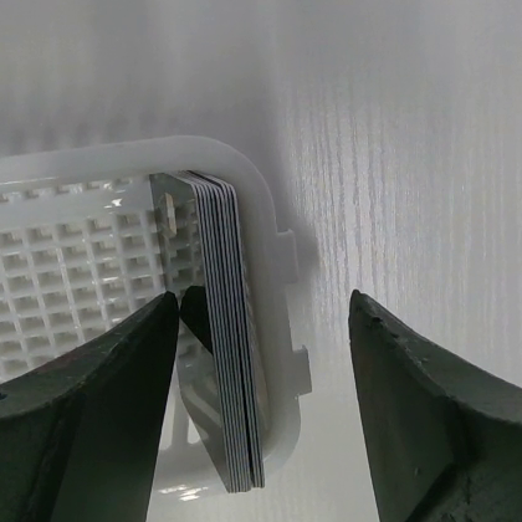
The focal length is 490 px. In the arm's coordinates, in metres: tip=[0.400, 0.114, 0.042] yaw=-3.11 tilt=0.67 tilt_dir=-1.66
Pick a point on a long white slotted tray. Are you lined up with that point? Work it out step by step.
Long white slotted tray: at (15, 257)
Spot straight below the gripper: (258, 281)
Gap right in the picture ≈ -0.080 m
Gap up in the picture ≈ 0.011 m
Picture right, in the arm's axes = (cos(yaw), sin(yaw)) = (cos(-3.11), sin(-3.11)) = (-1.000, -0.032)
Picture up, in the arm's axes = (-sin(yaw), cos(yaw)) = (0.032, -1.000)
Move = gap right × picture right + gap up × picture up = -0.080 × (-1.000, -0.032) + 0.011 × (0.032, -1.000) = (0.080, -0.008) m
New position = tip + move = (0.400, 0.114) + (0.080, -0.008) = (0.480, 0.106) m
Distance to move = √(0.080² + (-0.008)²) = 0.080 m
Lined up (within 0.02 m)? 0.080 ≥ 0.02, so no
